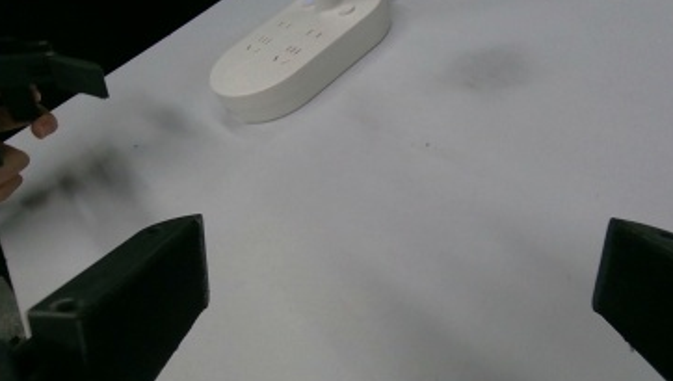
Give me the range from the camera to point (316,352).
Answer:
201 mm
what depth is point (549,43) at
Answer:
284 mm
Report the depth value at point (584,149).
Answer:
220 mm
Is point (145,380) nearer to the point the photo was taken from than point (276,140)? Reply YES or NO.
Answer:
YES
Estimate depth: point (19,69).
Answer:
303 mm
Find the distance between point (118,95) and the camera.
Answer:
467 mm
